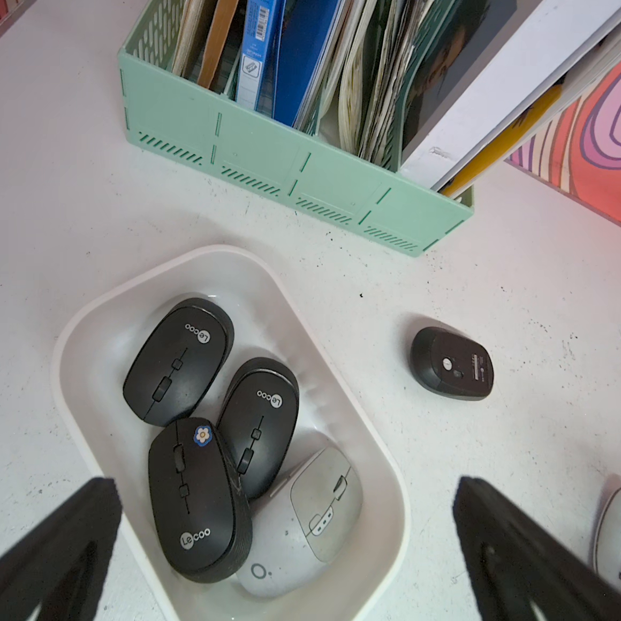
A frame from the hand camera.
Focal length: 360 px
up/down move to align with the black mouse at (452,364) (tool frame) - Down: 0.119 metres
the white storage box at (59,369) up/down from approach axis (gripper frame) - Down: 0.043 metres
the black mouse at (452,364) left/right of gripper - Right
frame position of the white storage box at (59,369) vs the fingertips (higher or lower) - Higher
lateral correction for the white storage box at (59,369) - Left
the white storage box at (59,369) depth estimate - 0.210 metres
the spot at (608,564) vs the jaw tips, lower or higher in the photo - Lower
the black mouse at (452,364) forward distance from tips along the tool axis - 0.214 metres
